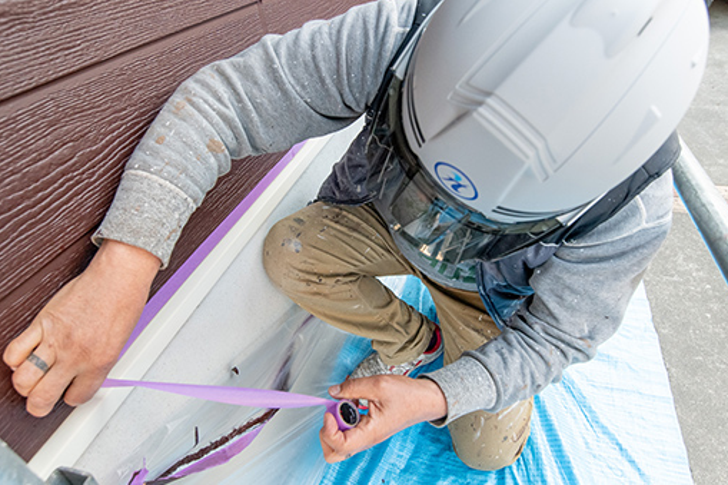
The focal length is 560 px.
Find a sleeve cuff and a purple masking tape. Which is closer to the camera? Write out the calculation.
Sleeve cuff: at (146, 215), depth ≈ 48.7 cm
Purple masking tape: at (251, 397), depth ≈ 56.0 cm
Depths: 48.7 < 56.0
Answer: sleeve cuff
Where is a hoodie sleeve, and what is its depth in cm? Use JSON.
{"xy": [251, 115], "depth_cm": 56.9}
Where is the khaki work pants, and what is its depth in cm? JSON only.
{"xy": [372, 312], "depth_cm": 87.5}
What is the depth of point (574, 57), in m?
0.43
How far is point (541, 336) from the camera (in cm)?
63.5
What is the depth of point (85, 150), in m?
0.51
